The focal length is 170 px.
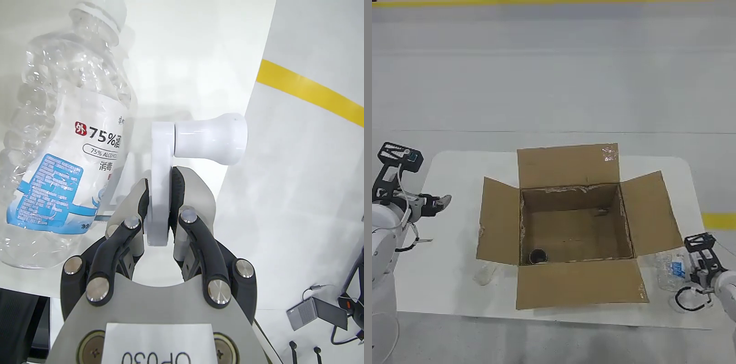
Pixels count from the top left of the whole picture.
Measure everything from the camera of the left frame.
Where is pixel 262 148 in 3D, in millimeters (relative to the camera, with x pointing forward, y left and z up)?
(850, -387, 159)

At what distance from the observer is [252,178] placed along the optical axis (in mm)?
871

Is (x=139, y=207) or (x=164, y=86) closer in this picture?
(x=139, y=207)

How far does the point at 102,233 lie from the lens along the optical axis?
0.15 meters

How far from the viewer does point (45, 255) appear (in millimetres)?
97

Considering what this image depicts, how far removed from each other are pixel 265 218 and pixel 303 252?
0.40 metres

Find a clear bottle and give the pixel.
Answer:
[58, 138]

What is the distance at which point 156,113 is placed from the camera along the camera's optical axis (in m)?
0.14

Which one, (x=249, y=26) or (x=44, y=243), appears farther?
(x=249, y=26)

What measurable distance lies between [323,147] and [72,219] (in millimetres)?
1195

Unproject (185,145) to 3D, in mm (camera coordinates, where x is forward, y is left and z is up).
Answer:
(106, 0, 23)

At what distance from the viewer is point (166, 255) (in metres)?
0.17

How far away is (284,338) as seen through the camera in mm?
1230

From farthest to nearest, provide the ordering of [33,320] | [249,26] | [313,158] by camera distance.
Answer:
[313,158], [33,320], [249,26]

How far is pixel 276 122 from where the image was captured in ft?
2.75

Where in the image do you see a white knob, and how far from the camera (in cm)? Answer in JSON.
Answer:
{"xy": [208, 138], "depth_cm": 10.5}

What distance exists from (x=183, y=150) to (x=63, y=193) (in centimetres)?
7.7

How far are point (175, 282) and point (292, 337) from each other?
175.0 centimetres

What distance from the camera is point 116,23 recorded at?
0.11 m
